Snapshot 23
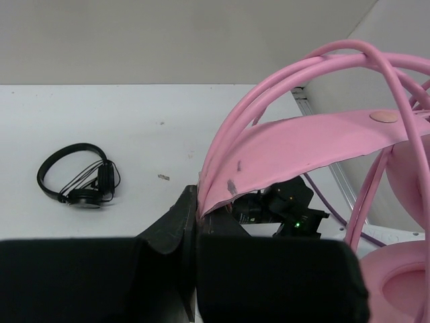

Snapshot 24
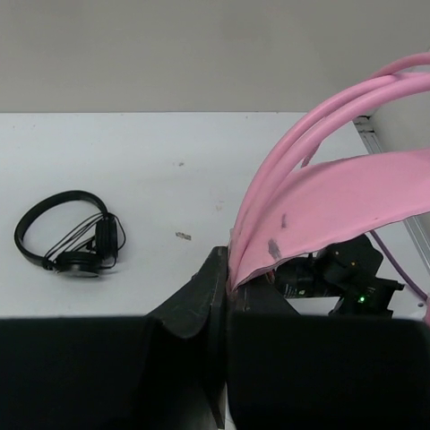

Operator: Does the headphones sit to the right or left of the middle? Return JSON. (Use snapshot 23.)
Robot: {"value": "left"}
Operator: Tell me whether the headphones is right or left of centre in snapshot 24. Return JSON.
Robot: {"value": "left"}
